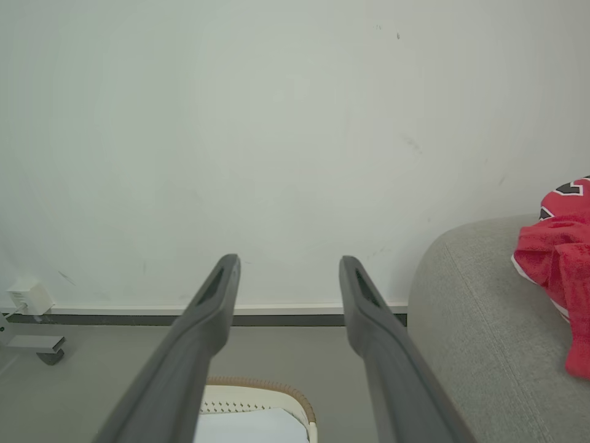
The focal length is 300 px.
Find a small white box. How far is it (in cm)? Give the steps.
Position in the image: (27, 293)
Endpoints: (18, 279), (41, 314)
Apparent size = sqrt((41 - 18)^2 + (314 - 279)^2) = 42 px
Real size: about 12.3 cm
Depth = focal length * real size / apparent size = 300 * 12.3 / 42 = 87.9 cm
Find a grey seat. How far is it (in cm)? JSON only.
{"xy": [489, 331], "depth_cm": 28.7}
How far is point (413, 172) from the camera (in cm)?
54.6
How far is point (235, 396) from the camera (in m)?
0.502
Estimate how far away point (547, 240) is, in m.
0.245
